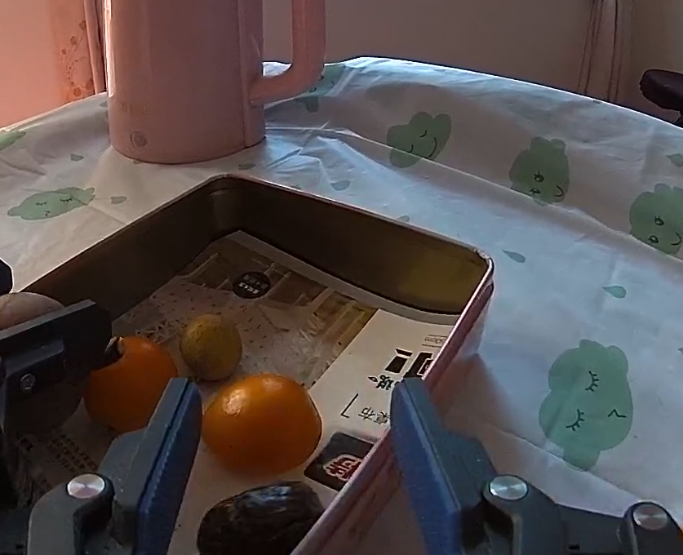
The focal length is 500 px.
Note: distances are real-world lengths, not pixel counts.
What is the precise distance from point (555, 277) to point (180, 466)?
0.736 feet

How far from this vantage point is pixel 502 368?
20.8 cm

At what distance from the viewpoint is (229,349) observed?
0.192 m

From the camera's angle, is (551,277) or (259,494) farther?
(551,277)

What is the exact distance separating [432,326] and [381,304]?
29 mm

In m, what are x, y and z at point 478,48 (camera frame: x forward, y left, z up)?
(1.539, -0.483, 0.770)

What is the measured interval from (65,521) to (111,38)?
0.378 metres

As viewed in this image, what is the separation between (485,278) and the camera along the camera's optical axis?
0.181 meters

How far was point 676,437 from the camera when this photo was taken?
0.170 m

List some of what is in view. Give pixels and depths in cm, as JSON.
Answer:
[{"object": "wrinkled dark fruit", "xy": [260, 517], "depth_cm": 11.7}]

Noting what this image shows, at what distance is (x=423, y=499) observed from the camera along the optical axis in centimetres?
8.8

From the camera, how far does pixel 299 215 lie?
0.243m

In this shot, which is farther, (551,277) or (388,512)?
(551,277)

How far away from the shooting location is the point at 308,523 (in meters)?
0.119

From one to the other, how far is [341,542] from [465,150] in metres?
0.298

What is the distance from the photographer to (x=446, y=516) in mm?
75

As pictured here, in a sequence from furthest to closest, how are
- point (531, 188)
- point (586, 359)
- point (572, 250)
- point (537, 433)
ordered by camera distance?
1. point (531, 188)
2. point (572, 250)
3. point (586, 359)
4. point (537, 433)

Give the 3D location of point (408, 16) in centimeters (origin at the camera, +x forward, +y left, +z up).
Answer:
(131.0, -20.9, 75.3)
